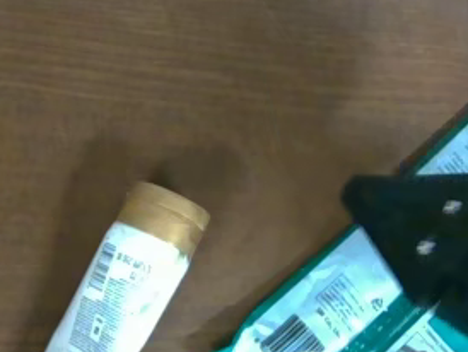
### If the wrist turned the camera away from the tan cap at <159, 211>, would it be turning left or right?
Right

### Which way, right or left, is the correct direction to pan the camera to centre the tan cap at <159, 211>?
Left

